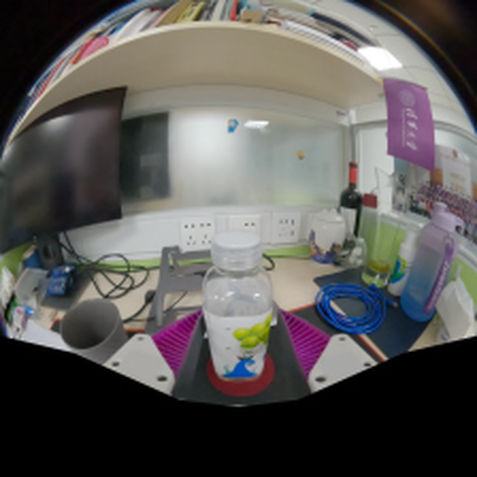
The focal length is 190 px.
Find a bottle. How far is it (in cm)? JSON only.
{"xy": [239, 309], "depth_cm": 11.3}
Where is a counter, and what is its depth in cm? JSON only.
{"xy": [128, 299], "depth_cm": 32.8}
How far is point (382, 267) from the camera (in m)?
0.329
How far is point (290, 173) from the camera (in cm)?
46.4
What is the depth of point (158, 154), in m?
0.377
